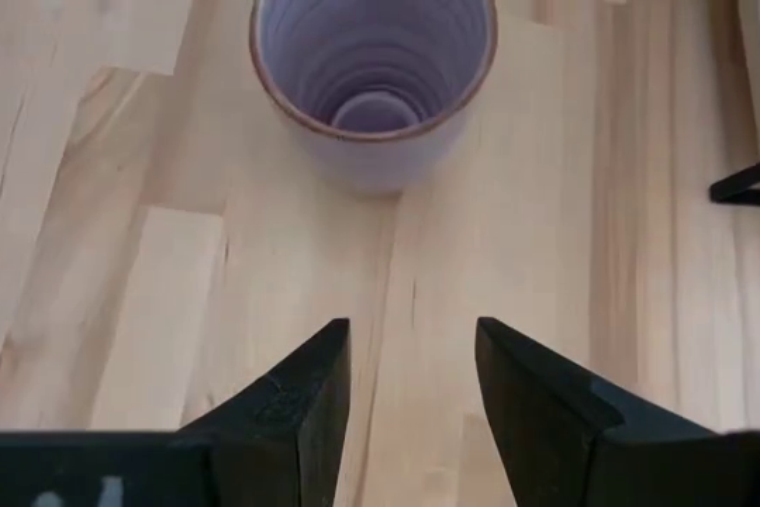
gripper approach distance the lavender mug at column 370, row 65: 0.151 m
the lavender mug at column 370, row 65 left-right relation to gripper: Left
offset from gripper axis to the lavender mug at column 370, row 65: Left by 0.013 m and up by 0.065 m
